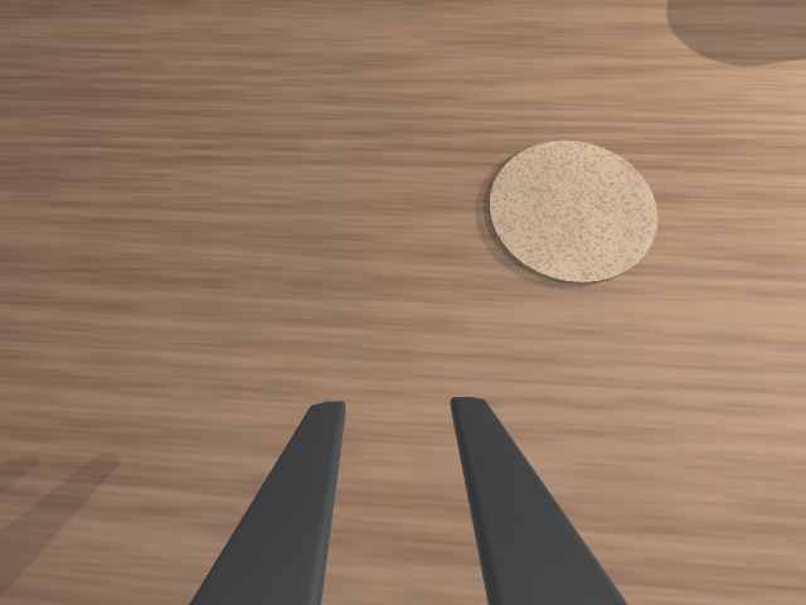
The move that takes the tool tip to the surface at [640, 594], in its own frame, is 12 centimeters right, 15 centimeters down and 5 centimeters forward.
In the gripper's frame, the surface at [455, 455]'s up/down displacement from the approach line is 11 centimeters down.
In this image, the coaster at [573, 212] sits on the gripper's right.
